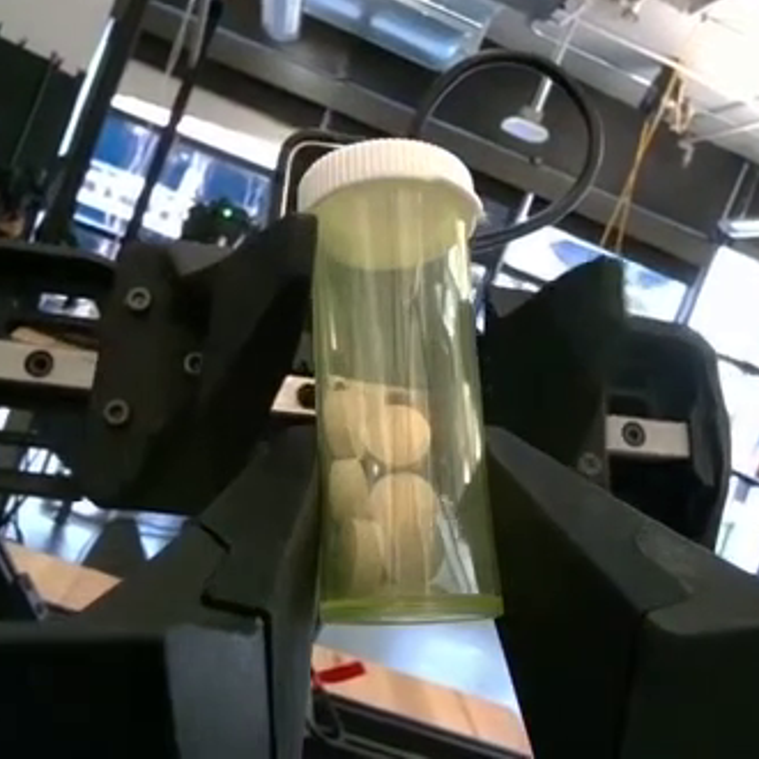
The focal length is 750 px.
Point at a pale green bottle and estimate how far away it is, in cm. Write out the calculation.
Position in the image: (399, 392)
Edges: (387, 138), (410, 621)
Size in the image = √((410 − 387)² + (621 − 138)²) = 484 px
Real size ≈ 6.0 cm
Distance from the camera = focal length × real size ÷ size in the image = 750 × 6.0 ÷ 484 = 9.3 cm
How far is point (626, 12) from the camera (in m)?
3.196
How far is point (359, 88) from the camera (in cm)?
390.0
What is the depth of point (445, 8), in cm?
355.2
